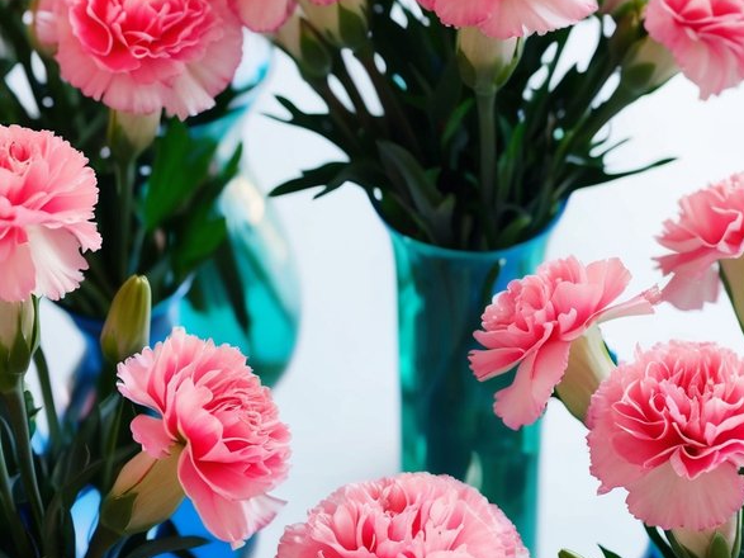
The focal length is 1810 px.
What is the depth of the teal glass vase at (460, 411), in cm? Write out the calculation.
Endpoints: (526, 241), (534, 557)
True span: about 15.5 cm
Apparent span = sqrt((534 - 526)^2 + (557 - 241)^2) = 316 px
Distance from the camera = focal length * true span / apparent span = 1810 * 15.5 / 316 = 88.8 cm
